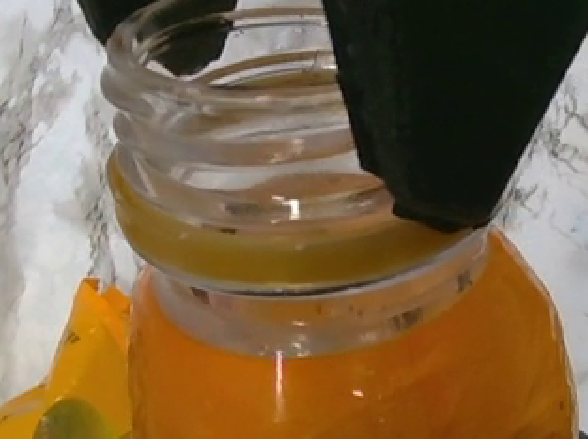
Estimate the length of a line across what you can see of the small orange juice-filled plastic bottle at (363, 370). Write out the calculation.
Physical span ≈ 5.0 cm
Edge pixels: (132, 394), (562, 350)
Span in the image = √((562 − 132)² + (394 − 350)²) = 432 px
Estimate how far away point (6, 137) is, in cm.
39.8
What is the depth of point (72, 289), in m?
0.371
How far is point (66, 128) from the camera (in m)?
0.397
